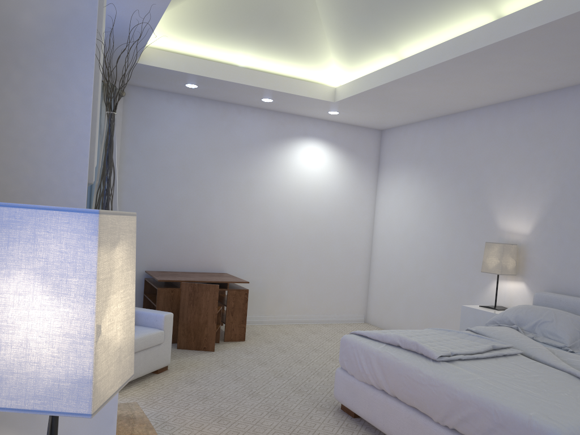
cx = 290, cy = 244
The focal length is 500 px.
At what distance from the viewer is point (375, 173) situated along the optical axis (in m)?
6.46

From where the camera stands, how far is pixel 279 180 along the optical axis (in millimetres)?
5904

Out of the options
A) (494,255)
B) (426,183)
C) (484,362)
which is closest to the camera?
(484,362)

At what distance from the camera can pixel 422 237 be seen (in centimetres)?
564

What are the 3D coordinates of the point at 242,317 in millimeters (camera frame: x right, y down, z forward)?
(-478, 729, 5007)

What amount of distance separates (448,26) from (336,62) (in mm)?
1460

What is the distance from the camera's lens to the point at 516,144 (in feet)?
14.9

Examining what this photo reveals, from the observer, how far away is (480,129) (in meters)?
4.94

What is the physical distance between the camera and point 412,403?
263 centimetres

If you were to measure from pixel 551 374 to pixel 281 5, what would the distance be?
3.56 meters

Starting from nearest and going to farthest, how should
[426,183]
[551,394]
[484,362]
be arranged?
[551,394]
[484,362]
[426,183]

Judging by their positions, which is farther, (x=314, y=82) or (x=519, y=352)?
(x=314, y=82)

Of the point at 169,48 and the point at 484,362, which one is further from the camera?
the point at 169,48

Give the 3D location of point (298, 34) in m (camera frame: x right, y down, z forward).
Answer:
(0.08, -1.95, 4.67)

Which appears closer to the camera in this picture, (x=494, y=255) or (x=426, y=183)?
(x=494, y=255)

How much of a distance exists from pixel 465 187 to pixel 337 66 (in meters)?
1.78

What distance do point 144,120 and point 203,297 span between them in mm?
2028

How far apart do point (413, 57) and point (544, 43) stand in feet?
3.46

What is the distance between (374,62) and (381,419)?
3.24m

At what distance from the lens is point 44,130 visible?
1.23 metres

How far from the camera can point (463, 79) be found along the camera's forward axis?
13.5 feet

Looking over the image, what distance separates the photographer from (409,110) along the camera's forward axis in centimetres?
529

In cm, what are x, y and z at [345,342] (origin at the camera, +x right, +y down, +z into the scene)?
(36, 64, 326)
